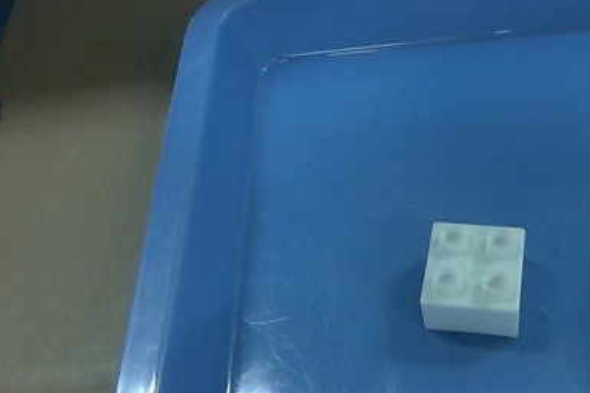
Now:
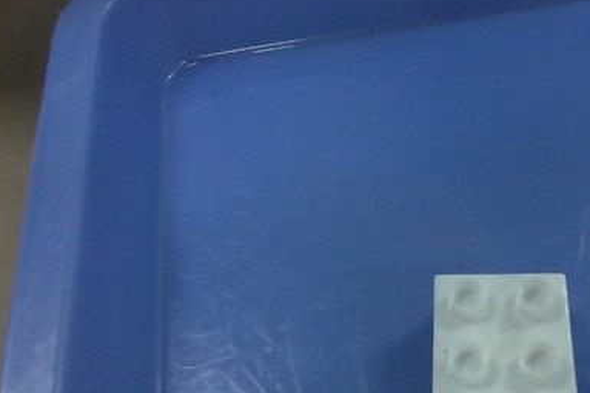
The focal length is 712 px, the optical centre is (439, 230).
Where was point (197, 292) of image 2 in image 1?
[271, 225]
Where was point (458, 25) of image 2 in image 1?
[485, 43]
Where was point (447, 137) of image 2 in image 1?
[463, 129]
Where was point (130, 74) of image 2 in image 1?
[236, 66]
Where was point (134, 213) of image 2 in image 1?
[232, 166]
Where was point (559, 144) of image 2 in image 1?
[548, 139]
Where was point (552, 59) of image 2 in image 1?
[553, 74]
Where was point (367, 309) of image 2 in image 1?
[388, 246]
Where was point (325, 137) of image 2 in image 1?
[373, 122]
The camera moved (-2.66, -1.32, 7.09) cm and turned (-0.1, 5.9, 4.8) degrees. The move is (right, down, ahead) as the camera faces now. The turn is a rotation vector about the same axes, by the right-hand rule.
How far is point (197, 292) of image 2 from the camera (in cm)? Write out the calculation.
In image 1: (271, 225)
Lens distortion: small
Without the rotation = (271, 225) rotated by (0.1, -5.9, -4.8) degrees = (192, 241)
Parallax in y = 241 - 292 = -51 px
Pixels from centre = 241 - 230 = 11 px
Depth = (focal length × move down - pixels from centre × move ahead) / parallax = (712 × (-1.32) - 11 × 7.09) / (-51) = (-939.84 - 77.99) / (-51) = -1017.83 / (-51) = 20.0 cm
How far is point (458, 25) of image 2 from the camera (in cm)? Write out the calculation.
In image 1: (485, 43)
Lens distortion: small
Without the rotation = (485, 43) rotated by (0.1, -5.9, -4.8) degrees = (396, 42)
Parallax in x = 396 - 458 = -62 px
Pixels from centre = 396 - 439 = -43 px
Depth = (focal length × move right - pixels from centre × move ahead) / parallax = (712 × (-2.66) - (-43) × 7.09) / (-62) = (-1893.92 - (-304.87)) / (-62) = -1589.05 / (-62) = 25.6 cm
